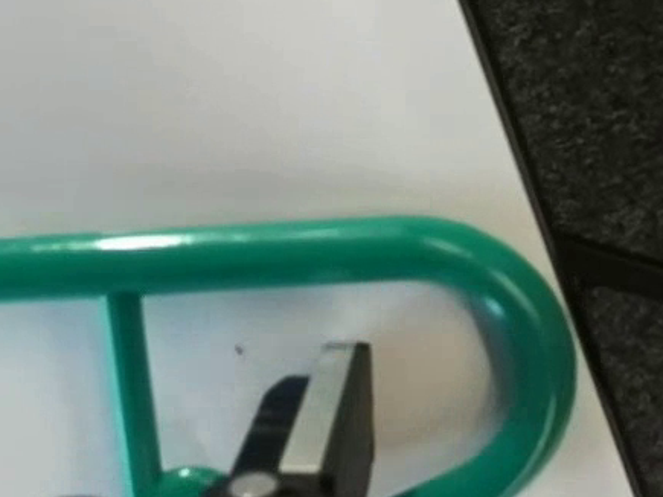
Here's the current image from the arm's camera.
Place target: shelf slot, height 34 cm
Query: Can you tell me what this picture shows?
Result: A glossy green tubular object with a rounded end is on a white surface, with a black and silver gripper reaching in from the bottom and a dark speckled area at the right.
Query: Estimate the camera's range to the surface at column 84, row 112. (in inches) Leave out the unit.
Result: 5.7
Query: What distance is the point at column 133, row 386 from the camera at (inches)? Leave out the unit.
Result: 6.1
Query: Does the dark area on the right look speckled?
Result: Yes, it does.
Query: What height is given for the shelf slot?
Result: The shelf slot's height is given as 34 cm.
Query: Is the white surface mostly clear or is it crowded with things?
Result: The white surface is mostly clear.
